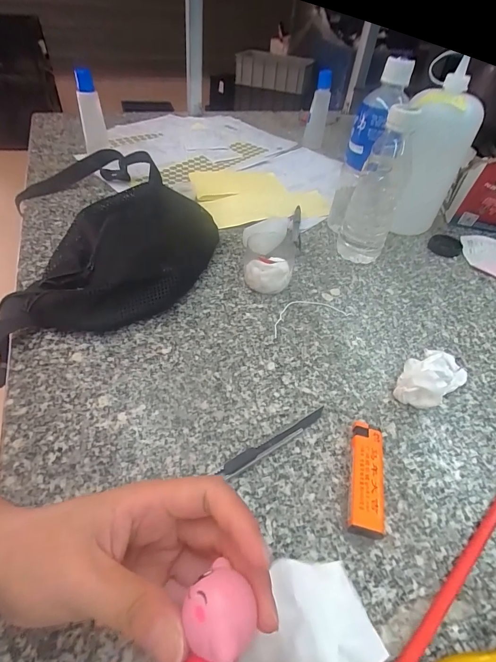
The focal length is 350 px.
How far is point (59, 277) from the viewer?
1.168ft

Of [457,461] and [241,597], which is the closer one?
[241,597]

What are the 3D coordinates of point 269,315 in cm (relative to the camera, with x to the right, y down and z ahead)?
(2.4, -1.7, 38.3)

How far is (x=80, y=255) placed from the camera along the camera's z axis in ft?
1.246

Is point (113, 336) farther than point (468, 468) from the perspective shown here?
Yes

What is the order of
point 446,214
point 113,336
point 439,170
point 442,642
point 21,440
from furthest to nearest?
point 446,214
point 439,170
point 113,336
point 21,440
point 442,642

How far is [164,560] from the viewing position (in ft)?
0.569

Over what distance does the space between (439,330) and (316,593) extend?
29.3 centimetres

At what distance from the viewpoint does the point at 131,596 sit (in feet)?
0.459

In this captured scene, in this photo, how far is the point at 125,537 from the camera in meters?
0.158

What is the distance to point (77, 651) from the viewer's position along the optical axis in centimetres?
18.6

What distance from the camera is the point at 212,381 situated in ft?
1.031

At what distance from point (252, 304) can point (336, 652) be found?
0.290 meters

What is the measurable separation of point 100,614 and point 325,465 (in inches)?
6.98

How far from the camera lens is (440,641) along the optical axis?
0.201 metres

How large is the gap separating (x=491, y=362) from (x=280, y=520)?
0.903 feet

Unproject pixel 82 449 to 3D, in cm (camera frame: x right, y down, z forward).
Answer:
(-12.3, 8.8, 26.1)

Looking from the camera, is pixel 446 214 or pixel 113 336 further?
pixel 446 214

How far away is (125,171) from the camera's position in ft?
1.851

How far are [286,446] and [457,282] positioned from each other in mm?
335

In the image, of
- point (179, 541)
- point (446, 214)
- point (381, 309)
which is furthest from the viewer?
point (446, 214)

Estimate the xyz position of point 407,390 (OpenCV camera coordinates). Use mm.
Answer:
(135, 50, 297)

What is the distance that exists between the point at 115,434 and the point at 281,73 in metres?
2.774
